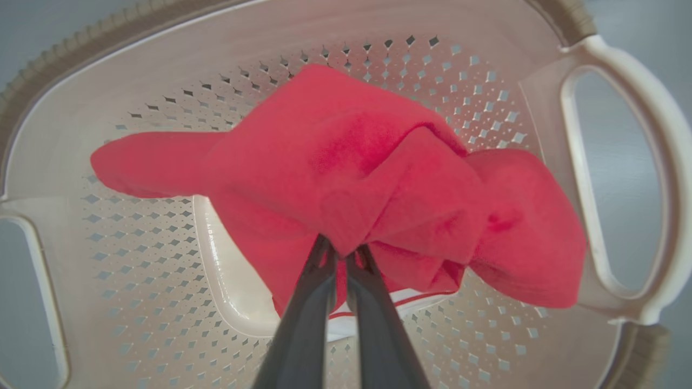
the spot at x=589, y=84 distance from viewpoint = 0.259 m
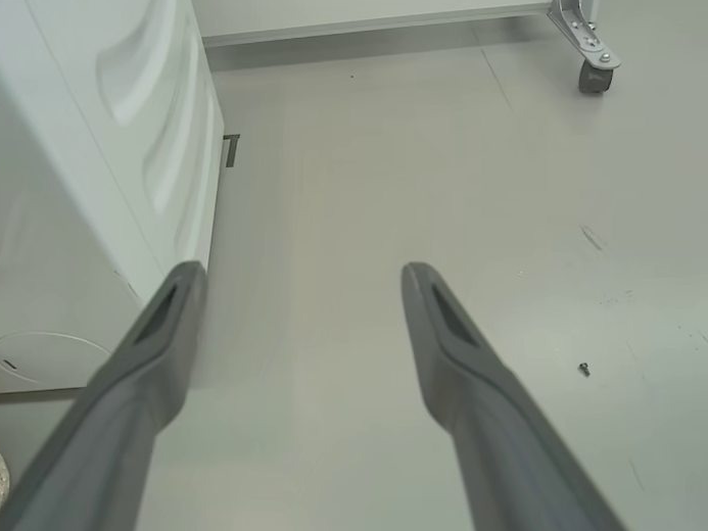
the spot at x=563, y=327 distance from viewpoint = 0.568 m
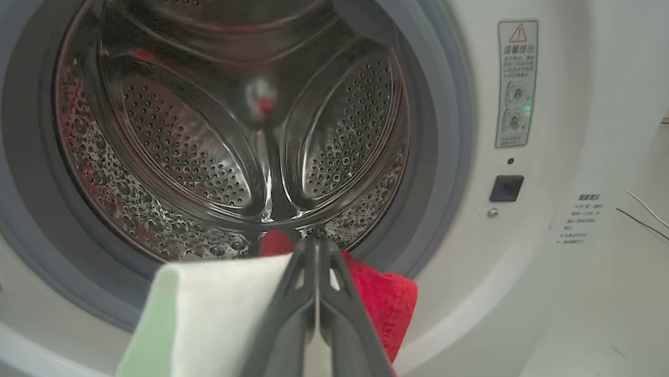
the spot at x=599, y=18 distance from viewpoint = 0.193 m
